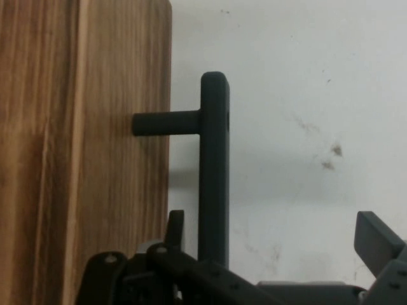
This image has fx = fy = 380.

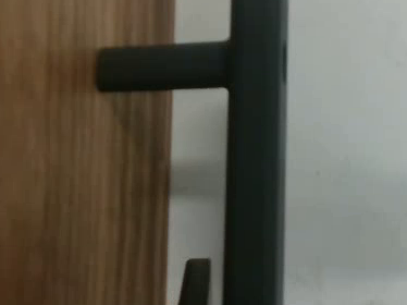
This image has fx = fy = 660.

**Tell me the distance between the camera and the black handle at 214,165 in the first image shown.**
About 8.1 in.

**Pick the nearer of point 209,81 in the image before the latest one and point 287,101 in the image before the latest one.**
The closer one is point 209,81 in the image before the latest one.

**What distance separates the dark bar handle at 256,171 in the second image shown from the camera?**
6.9 in, roughly.

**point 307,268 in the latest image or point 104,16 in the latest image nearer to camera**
Point 104,16 in the latest image, it seems.

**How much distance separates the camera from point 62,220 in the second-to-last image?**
I'd estimate 6.3 in.

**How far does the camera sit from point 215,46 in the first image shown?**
Looks like 11.6 in.

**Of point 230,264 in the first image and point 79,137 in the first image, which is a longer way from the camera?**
The farther one is point 230,264 in the first image.

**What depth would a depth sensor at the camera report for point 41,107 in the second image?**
The camera is 6.6 in from point 41,107 in the second image.

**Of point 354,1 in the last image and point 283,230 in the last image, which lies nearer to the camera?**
Point 283,230 in the last image is nearer.

